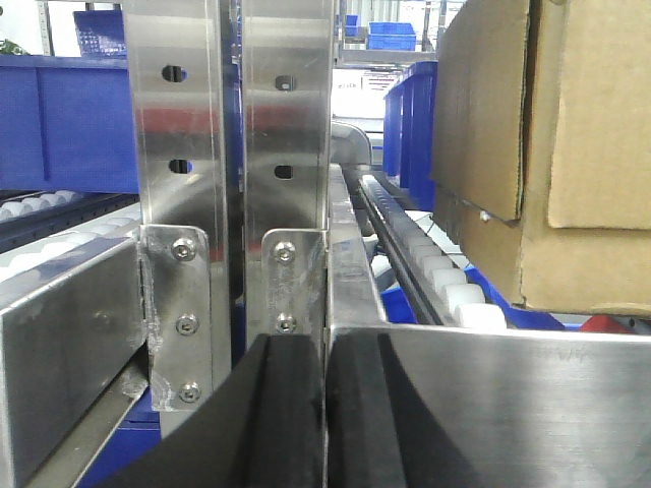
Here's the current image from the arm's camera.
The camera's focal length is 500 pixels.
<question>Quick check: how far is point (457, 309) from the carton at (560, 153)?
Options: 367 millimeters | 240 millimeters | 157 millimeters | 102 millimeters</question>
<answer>102 millimeters</answer>
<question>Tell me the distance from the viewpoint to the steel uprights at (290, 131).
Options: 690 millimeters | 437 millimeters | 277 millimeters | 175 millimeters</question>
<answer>277 millimeters</answer>
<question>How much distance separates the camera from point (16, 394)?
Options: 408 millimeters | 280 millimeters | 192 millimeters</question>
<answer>192 millimeters</answer>
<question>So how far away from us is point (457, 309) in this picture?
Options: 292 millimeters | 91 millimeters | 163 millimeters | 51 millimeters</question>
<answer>292 millimeters</answer>
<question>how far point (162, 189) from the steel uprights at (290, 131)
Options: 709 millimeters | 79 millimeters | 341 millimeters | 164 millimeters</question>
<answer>79 millimeters</answer>
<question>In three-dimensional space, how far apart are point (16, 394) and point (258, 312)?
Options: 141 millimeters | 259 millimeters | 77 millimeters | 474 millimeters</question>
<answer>141 millimeters</answer>
